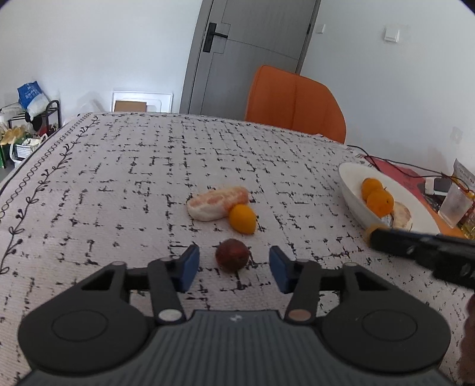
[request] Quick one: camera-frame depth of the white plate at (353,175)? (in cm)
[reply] It's about 32.5 cm away.
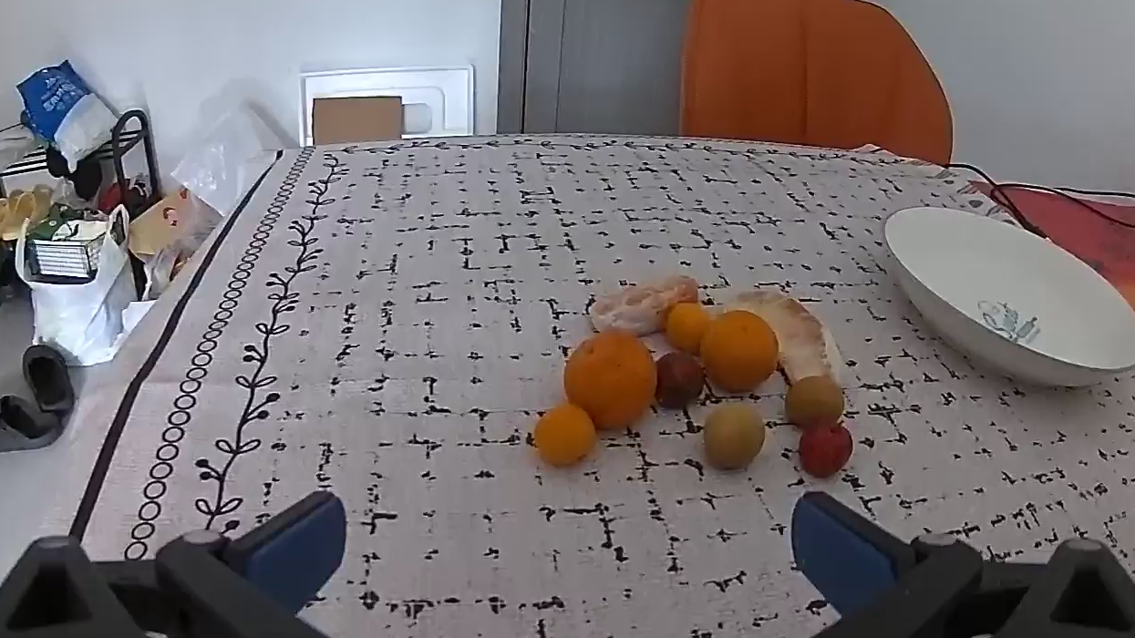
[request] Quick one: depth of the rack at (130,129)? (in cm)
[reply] It's about 152.0 cm away.
